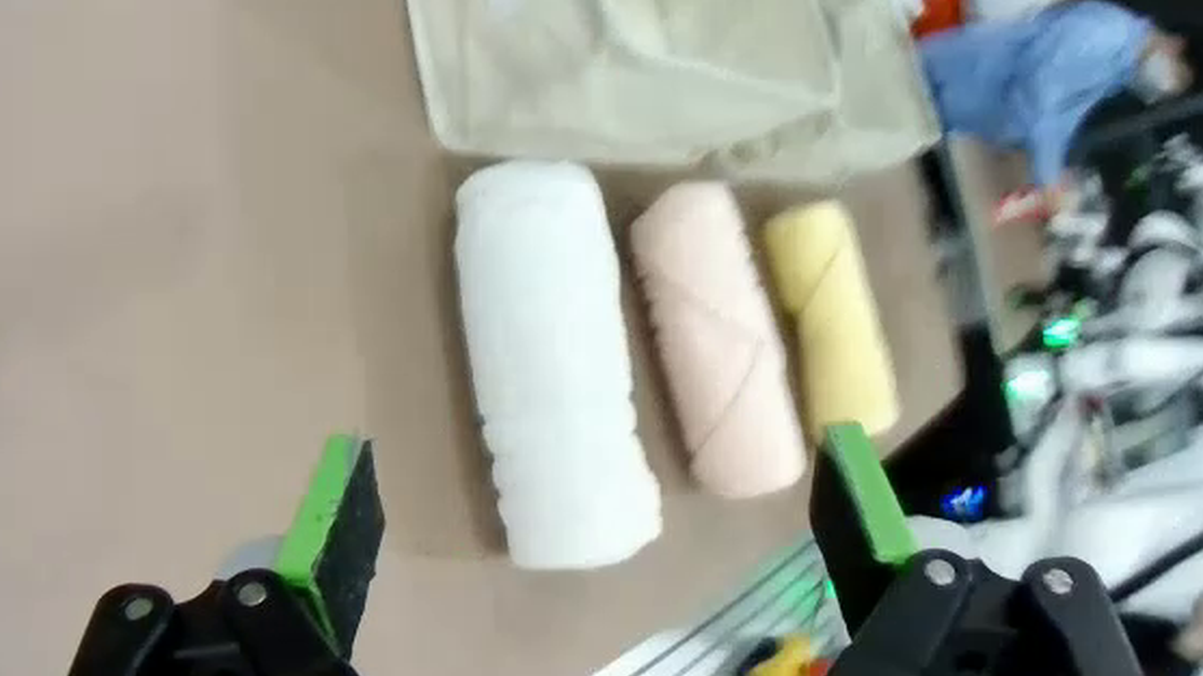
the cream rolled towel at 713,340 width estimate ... 8.3 cm
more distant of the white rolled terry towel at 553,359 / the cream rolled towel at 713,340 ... The cream rolled towel
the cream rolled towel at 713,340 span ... 21.3 cm
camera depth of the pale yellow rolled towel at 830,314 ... 63.9 cm
